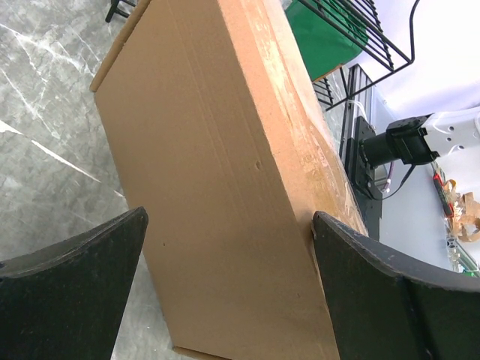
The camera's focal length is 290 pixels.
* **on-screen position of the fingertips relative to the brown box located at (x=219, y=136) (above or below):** below
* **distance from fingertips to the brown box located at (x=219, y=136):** 49 millimetres
